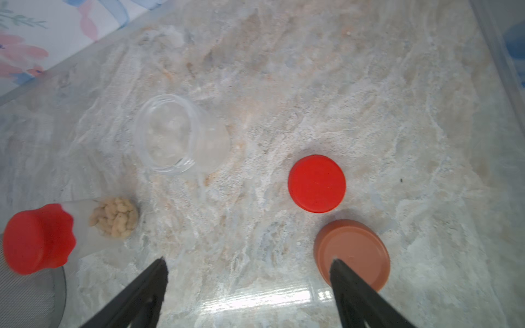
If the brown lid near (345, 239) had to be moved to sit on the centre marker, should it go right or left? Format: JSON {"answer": "left"}
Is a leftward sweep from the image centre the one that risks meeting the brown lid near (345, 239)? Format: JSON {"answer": "no"}
